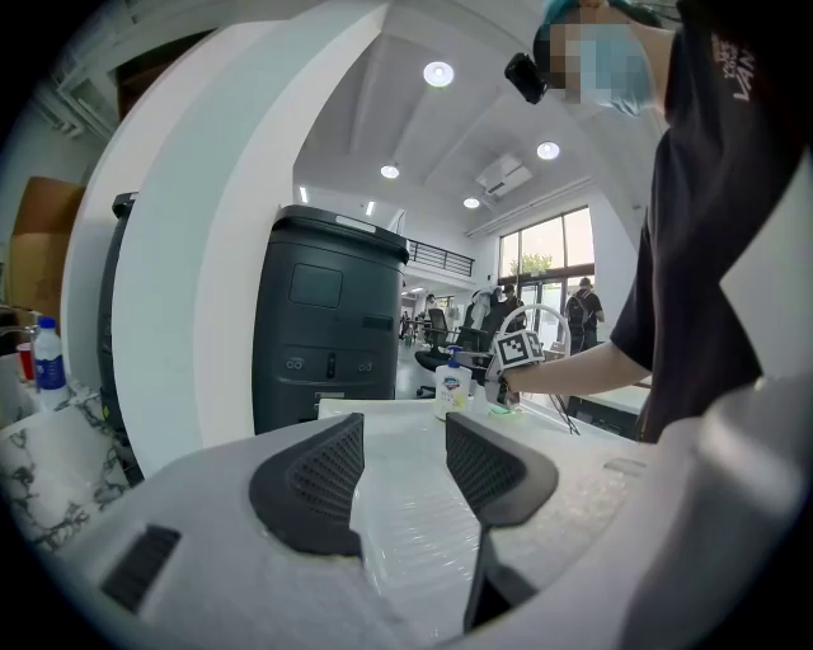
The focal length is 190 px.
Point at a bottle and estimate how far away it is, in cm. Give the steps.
Pixel: (452, 380)
Edge pixels: (435, 382), (468, 384)
Size in pixels = sqrt((468 - 435)^2 + (384 - 382)^2) = 33 px
True size ≈ 8.1 cm
Distance = focal length * true size / size in pixels = 190 * 8.1 / 33 = 46.6 cm
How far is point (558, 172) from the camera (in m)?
3.317
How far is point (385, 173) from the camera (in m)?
4.636
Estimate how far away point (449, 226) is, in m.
6.638
